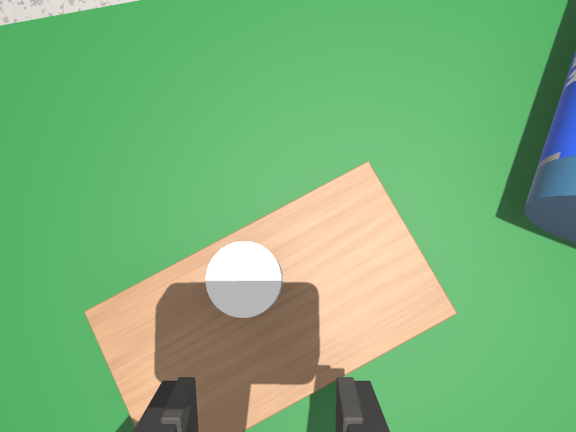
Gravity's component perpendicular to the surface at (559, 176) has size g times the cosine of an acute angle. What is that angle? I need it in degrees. 75
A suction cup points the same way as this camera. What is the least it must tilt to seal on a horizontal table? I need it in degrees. 9
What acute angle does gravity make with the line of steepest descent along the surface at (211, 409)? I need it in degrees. 90
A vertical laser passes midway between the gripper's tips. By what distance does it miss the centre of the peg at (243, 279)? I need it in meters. 0.041
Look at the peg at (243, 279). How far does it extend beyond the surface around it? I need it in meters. 0.012
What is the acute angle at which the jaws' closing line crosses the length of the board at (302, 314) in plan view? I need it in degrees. 28
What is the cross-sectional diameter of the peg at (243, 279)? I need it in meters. 0.029
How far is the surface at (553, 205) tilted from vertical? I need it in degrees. 0
